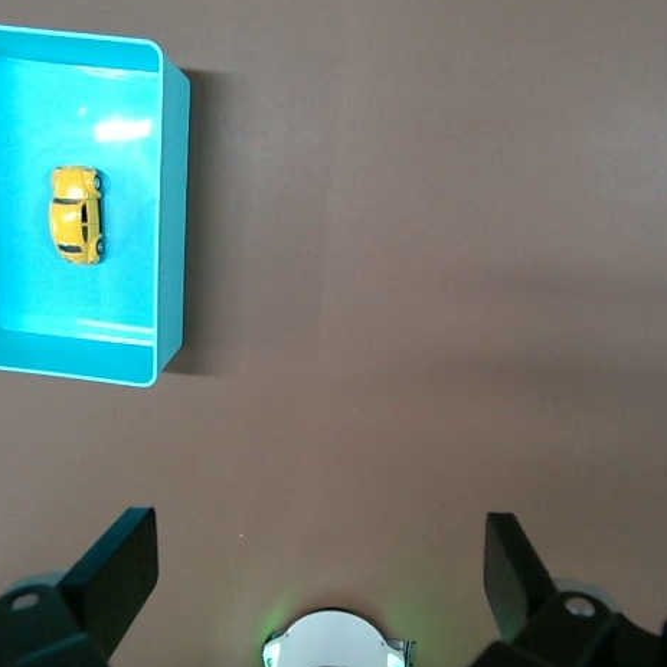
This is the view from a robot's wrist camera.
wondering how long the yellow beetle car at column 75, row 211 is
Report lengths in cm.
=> 10.2 centimeters
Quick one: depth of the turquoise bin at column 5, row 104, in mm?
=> 594 millimeters
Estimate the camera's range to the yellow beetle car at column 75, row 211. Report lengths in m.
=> 0.584 meters
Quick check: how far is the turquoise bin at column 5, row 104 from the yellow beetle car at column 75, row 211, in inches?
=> 5.6 inches
